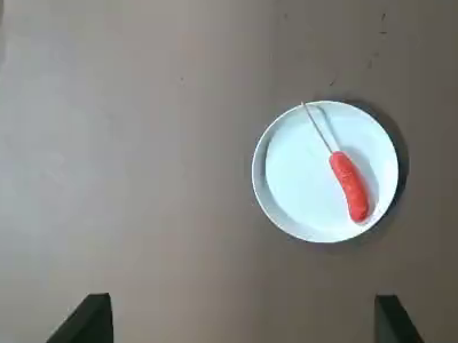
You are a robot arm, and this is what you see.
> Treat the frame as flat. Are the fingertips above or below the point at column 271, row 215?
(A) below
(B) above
A
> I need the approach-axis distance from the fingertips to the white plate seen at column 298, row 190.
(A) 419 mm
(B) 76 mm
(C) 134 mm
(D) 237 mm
A
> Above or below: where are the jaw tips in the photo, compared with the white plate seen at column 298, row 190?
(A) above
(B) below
B
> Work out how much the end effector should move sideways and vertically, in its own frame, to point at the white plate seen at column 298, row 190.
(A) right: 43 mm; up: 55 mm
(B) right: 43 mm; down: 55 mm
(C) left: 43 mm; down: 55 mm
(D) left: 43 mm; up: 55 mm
B
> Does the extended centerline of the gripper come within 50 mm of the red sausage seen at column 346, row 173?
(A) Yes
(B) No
B
